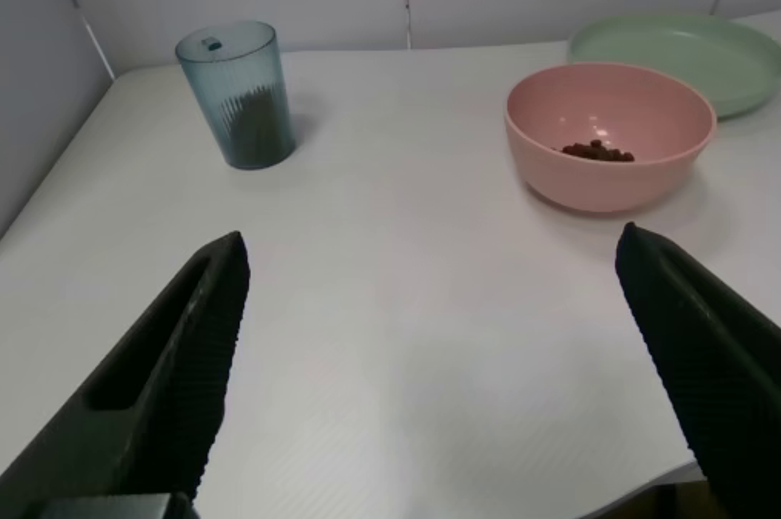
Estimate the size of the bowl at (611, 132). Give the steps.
Actual size ≈ 14.1 cm
Edges: (506, 132), (704, 144)
Size in the image = √((704 - 506)² + (144 - 132)²) = 198 px
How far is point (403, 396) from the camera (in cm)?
29.6
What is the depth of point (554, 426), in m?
0.276
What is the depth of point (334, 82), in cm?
59.0
